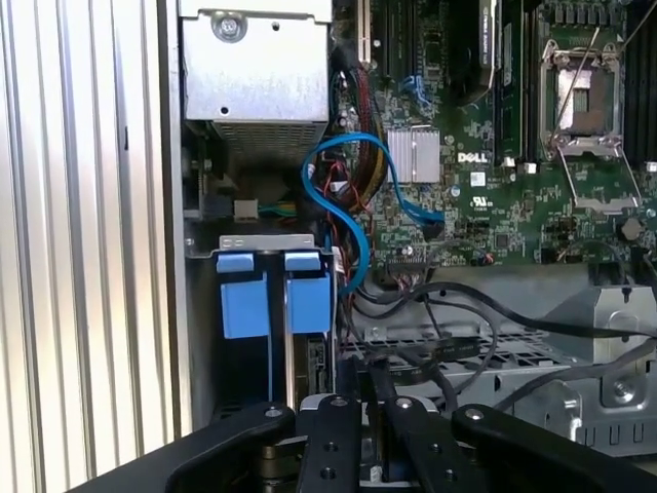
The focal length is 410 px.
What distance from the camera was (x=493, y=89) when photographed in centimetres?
33.7

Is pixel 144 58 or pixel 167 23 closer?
pixel 167 23

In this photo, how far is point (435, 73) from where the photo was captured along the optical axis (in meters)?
0.331

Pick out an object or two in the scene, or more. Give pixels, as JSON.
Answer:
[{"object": "blue cable", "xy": [355, 233]}]

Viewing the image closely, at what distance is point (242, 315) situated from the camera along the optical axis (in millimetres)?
189

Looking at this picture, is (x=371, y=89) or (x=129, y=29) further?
(x=129, y=29)

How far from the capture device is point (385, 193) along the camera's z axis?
332mm

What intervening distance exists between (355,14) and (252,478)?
0.325 meters

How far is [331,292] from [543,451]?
120 mm

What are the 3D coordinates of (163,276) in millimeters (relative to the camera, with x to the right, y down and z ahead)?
(-134, 20, 332)

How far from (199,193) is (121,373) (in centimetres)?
21.0

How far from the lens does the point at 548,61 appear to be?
34.3cm

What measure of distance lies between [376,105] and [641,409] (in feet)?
0.921

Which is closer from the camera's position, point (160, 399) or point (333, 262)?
point (333, 262)

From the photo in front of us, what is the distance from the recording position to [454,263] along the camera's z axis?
13.59 inches

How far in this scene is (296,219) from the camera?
0.271m

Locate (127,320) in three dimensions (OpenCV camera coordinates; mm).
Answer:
(-162, 56, 328)

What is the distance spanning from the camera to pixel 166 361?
1.096 feet
